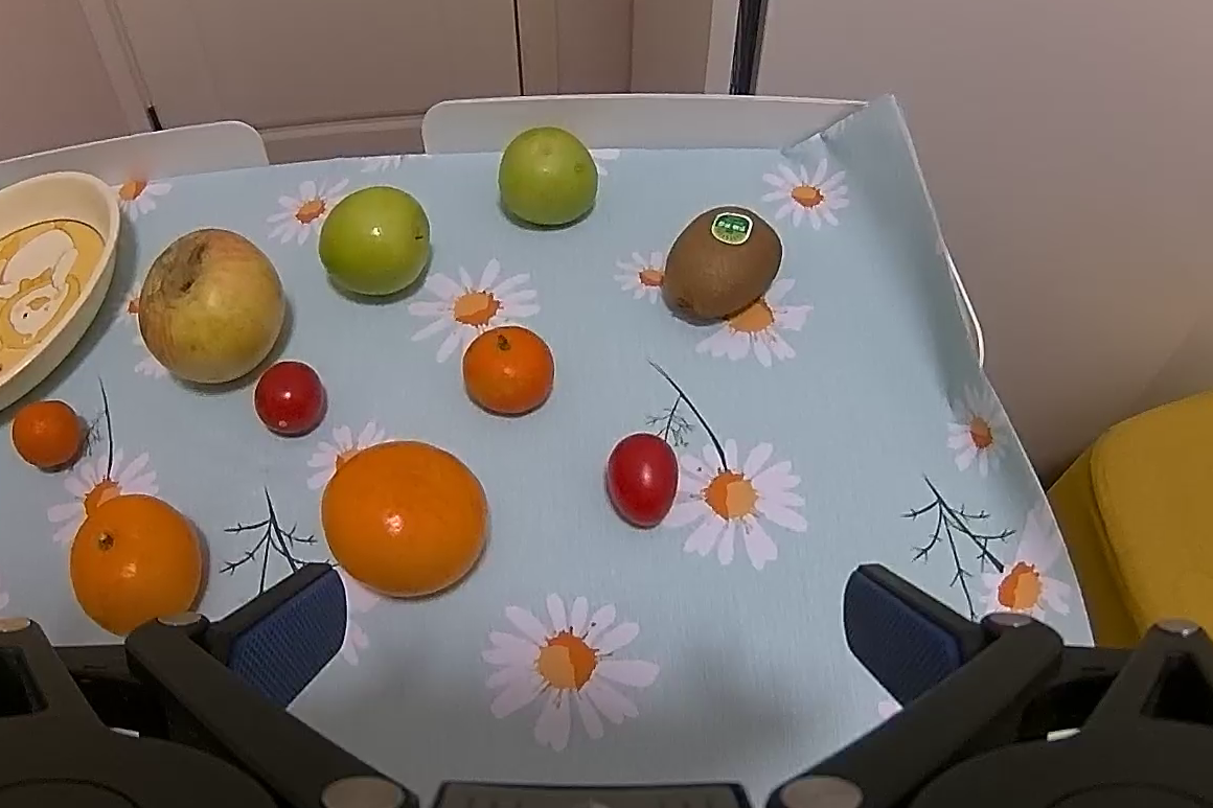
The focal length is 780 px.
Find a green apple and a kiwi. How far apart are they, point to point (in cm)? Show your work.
Green apple: at (371, 246), depth: about 35.7 cm
Kiwi: at (726, 255), depth: about 35.7 cm
Difference in the image plane: about 16.7 cm
Depth difference = 35.7 - 35.7 = 0.0 cm
Straight-line distance = sqrt(difference in the image plane^2 + depth difference^2) = sqrt(16.7^2 + 0.0^2) = 16.7 cm
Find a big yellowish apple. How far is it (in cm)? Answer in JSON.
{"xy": [209, 307], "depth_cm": 31.4}
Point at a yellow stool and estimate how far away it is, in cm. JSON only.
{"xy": [1167, 529], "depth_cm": 63.2}
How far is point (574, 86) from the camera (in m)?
1.376
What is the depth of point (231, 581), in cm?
29.5
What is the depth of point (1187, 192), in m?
0.555
